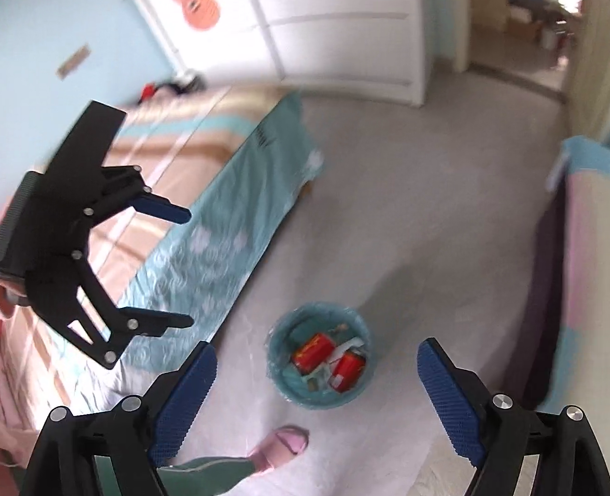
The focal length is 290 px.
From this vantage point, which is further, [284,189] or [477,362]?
[284,189]

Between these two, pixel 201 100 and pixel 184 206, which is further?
pixel 201 100

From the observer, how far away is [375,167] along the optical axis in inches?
45.26

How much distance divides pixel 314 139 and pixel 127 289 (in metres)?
1.08

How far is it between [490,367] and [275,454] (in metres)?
0.72

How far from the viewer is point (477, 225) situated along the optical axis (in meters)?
0.90

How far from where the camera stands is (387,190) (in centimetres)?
107.4

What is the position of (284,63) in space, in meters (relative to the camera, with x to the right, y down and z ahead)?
(-0.126, -1.079, 1.421)

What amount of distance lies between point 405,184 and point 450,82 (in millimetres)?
922

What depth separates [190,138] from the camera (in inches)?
34.25

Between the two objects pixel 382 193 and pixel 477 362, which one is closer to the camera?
pixel 477 362

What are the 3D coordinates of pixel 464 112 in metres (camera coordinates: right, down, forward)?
(0.806, -0.720, 1.192)

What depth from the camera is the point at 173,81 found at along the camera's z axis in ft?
5.97

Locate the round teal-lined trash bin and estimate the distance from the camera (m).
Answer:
(321, 355), 0.703 m

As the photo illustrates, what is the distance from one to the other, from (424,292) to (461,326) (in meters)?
0.17

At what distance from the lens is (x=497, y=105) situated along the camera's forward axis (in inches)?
45.86

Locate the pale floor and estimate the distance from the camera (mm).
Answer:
[406,244], 945 mm

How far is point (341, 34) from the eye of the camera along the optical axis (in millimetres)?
1088

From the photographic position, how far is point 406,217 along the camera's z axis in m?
1.00
